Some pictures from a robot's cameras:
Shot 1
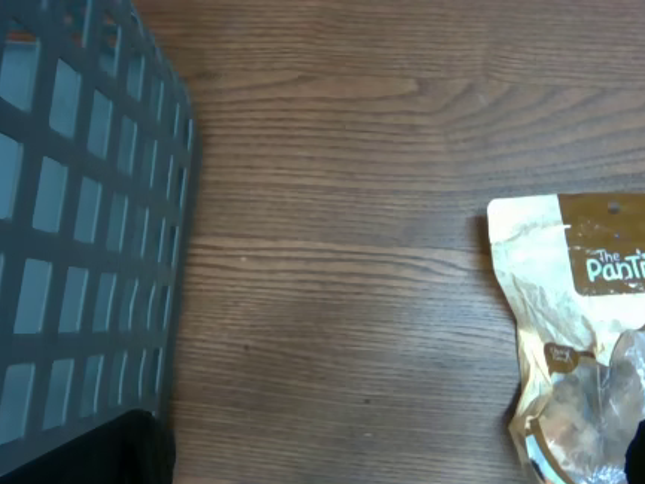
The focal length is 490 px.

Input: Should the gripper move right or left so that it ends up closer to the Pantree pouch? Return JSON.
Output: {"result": "right"}
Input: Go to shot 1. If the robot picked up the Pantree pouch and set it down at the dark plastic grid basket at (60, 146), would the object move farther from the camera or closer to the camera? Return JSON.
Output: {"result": "closer"}
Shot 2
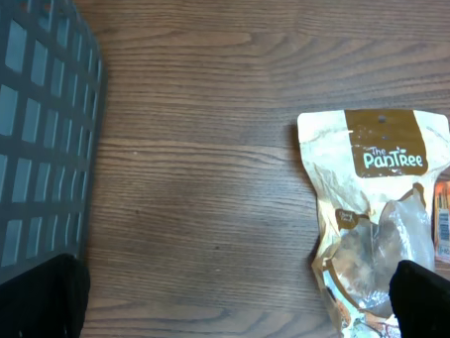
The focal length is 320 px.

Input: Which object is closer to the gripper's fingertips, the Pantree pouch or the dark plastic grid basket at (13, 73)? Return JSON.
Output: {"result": "dark plastic grid basket"}
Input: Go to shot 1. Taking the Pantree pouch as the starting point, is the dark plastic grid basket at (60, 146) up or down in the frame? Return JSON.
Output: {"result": "up"}
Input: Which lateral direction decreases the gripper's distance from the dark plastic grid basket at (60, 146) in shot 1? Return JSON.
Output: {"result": "left"}
